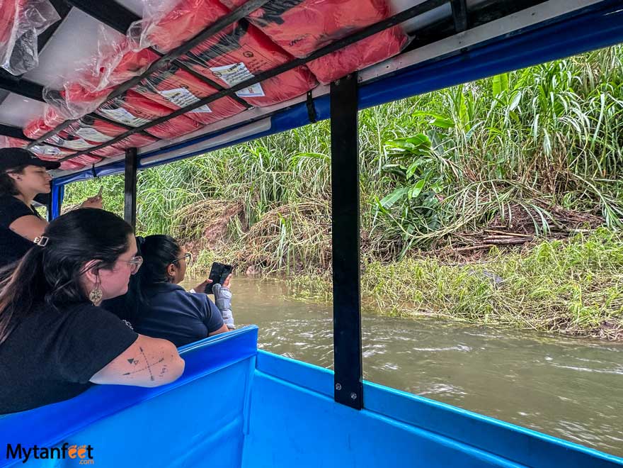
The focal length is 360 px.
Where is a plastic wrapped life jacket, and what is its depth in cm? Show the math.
Pixel: (187, 94)
Edge pixels: (143, 80), (238, 113)
Size in the image = sqrt((238 - 143)**2 + (113 - 80)**2) = 101 px
Actual size ~ 45.1 cm
Distance = focal length * actual size / size in the image = 360 * 45.1 / 101 = 160.8 cm
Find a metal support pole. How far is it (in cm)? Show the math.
Pixel: (345, 244)
Edge pixels: (342, 79), (350, 405)
Size in the image = sqrt((350 - 342)**2 + (405 - 79)**2) = 326 px
Actual size ~ 134.2 cm
Distance = focal length * actual size / size in the image = 360 * 134.2 / 326 = 148.2 cm
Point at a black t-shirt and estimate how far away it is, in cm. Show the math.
Pixel: (177, 315)
Edge pixels: (136, 310), (222, 320)
Size in the image = sqrt((222 - 136)**2 + (320 - 310)**2) = 87 px
Actual size ~ 40.1 cm
Distance = focal length * actual size / size in the image = 360 * 40.1 / 87 = 165.9 cm
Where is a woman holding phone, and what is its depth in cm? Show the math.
Pixel: (173, 299)
Edge pixels: (138, 241), (207, 336)
Size in the image = sqrt((207 - 138)**2 + (336 - 241)**2) = 117 px
Actual size ~ 55.8 cm
Distance = focal length * actual size / size in the image = 360 * 55.8 / 117 = 171.7 cm
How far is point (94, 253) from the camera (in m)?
1.205
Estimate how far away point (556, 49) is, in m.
1.140
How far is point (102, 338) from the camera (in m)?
1.088
